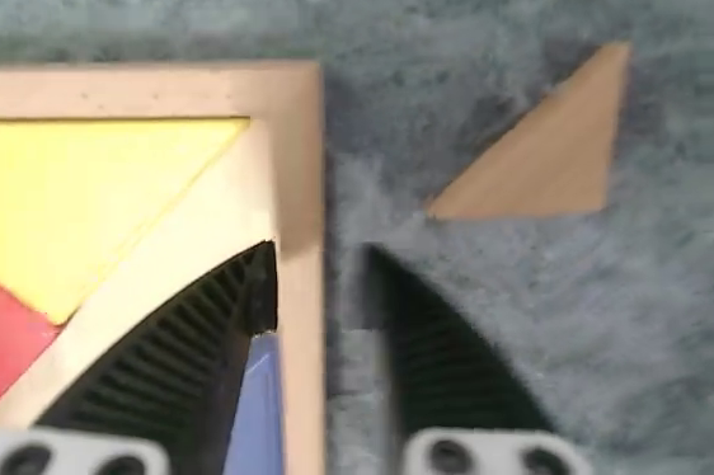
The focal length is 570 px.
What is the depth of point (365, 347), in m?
0.145
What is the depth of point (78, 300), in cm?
13.7
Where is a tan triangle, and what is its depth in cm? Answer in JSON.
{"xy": [546, 164], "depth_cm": 11.5}
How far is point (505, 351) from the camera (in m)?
0.143
